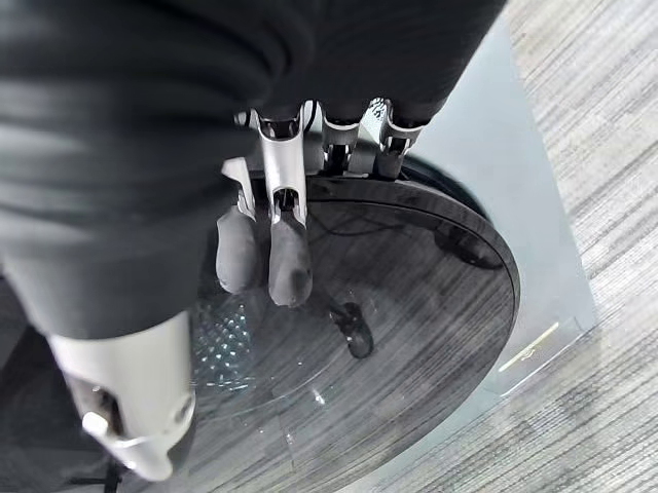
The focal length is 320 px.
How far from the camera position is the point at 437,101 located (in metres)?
0.087

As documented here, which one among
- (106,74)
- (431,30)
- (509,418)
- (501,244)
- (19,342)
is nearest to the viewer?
(106,74)

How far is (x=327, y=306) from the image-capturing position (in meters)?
0.202

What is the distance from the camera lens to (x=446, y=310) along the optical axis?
0.233 m

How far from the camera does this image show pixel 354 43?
0.199 feet

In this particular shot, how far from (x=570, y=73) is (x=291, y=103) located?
2.734 ft

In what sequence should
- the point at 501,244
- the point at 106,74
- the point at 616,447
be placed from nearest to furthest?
1. the point at 106,74
2. the point at 501,244
3. the point at 616,447

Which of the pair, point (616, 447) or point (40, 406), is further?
point (616, 447)

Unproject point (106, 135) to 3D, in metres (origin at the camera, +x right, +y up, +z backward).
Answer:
(-0.028, 0.017, -0.044)

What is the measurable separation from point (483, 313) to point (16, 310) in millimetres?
280

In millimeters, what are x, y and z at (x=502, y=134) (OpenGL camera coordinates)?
(116, 79, -199)

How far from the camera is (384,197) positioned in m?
0.154

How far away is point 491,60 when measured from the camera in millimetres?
168

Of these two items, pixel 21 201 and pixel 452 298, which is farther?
pixel 452 298

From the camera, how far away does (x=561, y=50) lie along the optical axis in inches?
26.31

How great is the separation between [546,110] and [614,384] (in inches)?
20.16

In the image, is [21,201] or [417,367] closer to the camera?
[21,201]

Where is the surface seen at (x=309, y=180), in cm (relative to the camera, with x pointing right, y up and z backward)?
(-0.1, 3.5, -13.8)

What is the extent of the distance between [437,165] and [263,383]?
188 millimetres

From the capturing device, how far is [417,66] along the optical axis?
0.230 feet

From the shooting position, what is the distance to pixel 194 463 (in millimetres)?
276

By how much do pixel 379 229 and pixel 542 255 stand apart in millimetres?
228

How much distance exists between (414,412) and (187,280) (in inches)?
11.79
